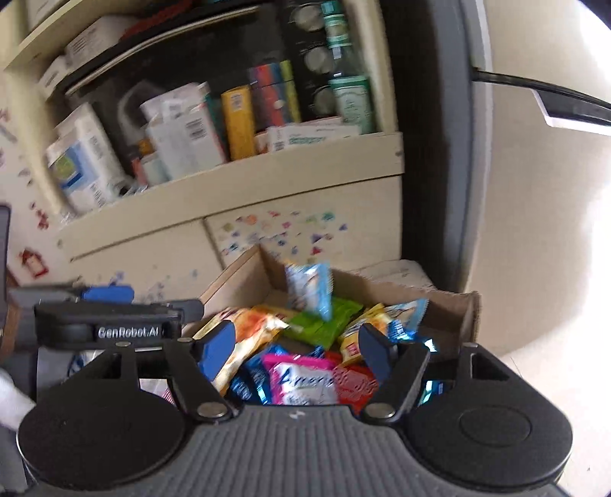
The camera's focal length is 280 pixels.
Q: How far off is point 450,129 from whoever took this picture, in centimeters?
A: 31.3 cm.
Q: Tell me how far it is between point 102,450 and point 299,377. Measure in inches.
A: 8.0 in.
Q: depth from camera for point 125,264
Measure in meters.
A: 0.386 m.
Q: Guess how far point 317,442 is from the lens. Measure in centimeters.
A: 4.8 cm.
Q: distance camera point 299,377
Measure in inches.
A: 8.8 in.
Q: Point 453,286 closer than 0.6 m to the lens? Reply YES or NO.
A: YES.
